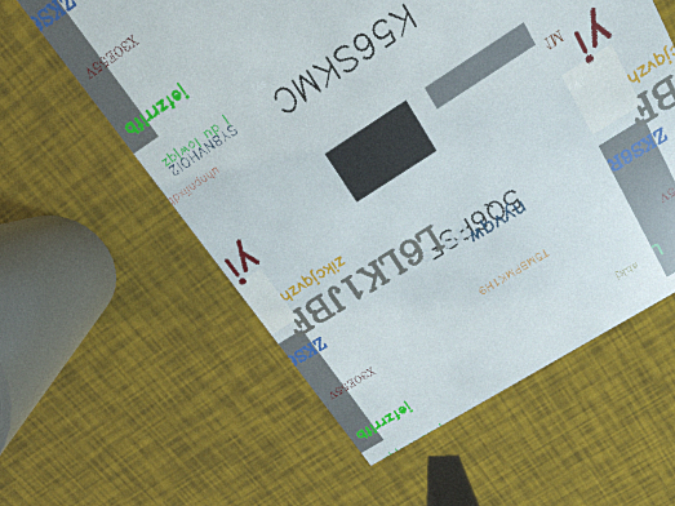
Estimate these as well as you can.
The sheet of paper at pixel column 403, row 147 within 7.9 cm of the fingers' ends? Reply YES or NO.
NO

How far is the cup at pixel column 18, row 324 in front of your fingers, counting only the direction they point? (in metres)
0.069

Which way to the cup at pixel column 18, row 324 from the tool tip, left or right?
left

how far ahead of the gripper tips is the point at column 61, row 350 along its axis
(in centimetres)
9.1

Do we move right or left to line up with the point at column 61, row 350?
left

